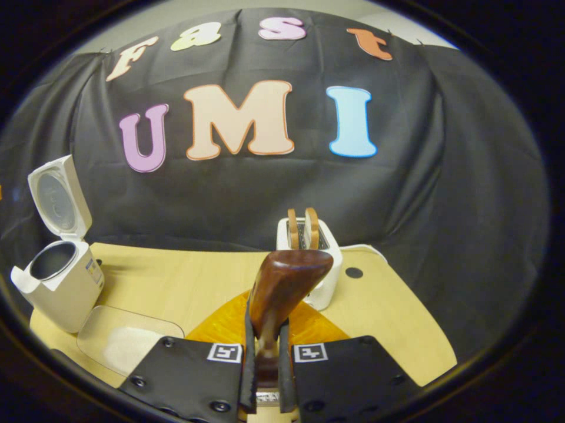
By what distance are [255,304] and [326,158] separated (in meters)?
0.603

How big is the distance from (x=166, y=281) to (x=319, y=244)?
43.2cm

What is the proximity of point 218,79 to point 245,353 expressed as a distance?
0.769 m

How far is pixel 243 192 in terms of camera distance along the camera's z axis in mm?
647

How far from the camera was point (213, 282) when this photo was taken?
0.453m

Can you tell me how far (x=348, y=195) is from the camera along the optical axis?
0.635m

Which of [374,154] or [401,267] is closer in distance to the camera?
[374,154]

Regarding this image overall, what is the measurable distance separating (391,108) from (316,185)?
0.471 meters

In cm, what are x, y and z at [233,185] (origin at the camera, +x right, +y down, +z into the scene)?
(-16.9, -10.4, 63.5)

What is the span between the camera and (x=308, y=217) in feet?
1.401

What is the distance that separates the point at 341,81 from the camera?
51.4 cm

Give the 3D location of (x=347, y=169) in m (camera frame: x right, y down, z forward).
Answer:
(0.225, -0.164, 0.612)

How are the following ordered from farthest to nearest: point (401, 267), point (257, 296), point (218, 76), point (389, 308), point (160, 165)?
point (401, 267), point (160, 165), point (218, 76), point (389, 308), point (257, 296)

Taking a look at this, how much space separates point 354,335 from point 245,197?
0.575 meters

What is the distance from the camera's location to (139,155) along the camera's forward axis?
1.811ft

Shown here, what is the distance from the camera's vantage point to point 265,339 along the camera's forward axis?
8.6cm

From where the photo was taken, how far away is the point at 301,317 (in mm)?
99

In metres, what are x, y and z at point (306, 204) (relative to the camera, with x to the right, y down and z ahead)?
(0.086, -0.029, 0.659)

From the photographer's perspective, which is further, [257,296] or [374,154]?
[374,154]

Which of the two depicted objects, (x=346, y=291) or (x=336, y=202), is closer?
(x=346, y=291)

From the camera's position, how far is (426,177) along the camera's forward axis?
1.920 feet

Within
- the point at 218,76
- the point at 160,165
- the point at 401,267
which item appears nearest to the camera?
the point at 218,76

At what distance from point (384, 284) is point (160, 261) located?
2.293 ft
